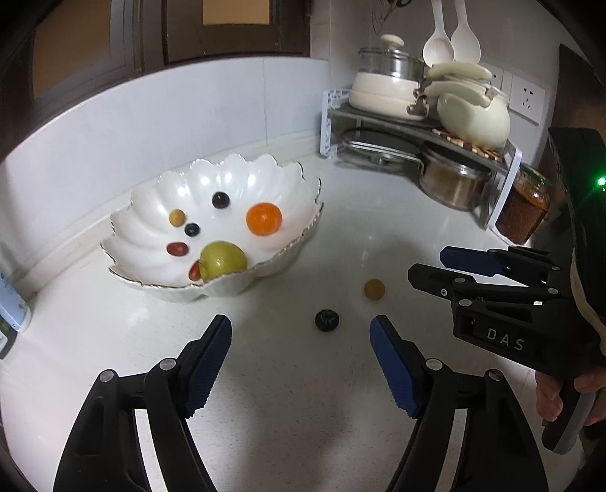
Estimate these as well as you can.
what is distance of point <171, 157> to the camera
1: 677 millimetres 2: 339 millimetres
2
what is distance of point <138, 326> to the camera
1: 448 millimetres 2: 206 millimetres
2
what is distance of point <461, 326> to the camera
1: 43 millimetres 2: 176 millimetres 3: 87 millimetres
3
what is distance of point <135, 361> to the camera
1: 176 millimetres 2: 91 millimetres 3: 340 millimetres
1
what is distance of point <327, 137> to the camera
1: 469 millimetres 2: 265 millimetres
1
what is distance of point <272, 167> to the camera
1: 344 millimetres 2: 196 millimetres
1
Check: point <211, 84> nearer than 200 millimetres to camera?
1: No 2: Yes
1
